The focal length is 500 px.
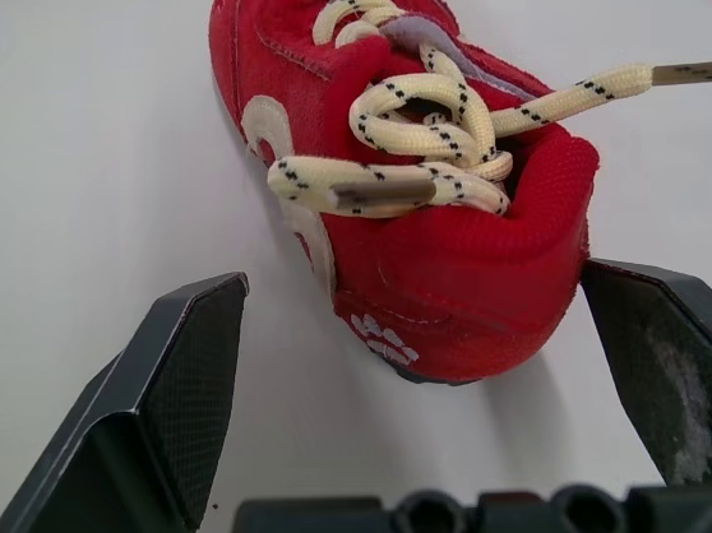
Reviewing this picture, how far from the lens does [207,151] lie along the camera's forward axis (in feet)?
0.502

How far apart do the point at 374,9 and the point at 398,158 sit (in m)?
0.045

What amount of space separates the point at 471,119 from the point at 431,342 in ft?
0.134

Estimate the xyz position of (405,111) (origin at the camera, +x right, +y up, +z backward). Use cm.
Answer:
(0.8, 2.6, -8.3)

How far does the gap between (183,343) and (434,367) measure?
0.051 meters

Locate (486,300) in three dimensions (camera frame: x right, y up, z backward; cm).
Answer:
(2.1, -0.5, -8.1)

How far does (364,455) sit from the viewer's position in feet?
0.368

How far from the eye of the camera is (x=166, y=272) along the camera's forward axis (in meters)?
0.134

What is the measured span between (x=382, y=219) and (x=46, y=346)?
0.320 feet

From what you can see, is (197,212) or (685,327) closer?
(685,327)

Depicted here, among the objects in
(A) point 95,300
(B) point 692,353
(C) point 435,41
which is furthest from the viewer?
(A) point 95,300

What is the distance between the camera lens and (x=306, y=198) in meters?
0.066

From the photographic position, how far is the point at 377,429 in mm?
115

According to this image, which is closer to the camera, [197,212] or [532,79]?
[532,79]

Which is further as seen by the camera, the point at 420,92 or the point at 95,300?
the point at 95,300

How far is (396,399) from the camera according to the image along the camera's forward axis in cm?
11.8

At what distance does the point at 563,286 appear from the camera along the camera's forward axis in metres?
0.086

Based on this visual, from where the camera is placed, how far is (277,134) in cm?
10.7

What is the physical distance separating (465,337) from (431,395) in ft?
0.113

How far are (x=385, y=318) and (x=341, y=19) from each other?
2.58 inches

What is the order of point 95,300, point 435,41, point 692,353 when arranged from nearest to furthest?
point 692,353
point 435,41
point 95,300

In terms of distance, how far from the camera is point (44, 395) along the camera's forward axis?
0.391 ft

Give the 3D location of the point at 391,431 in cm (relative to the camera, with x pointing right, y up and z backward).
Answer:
(0.8, -3.8, -11.5)
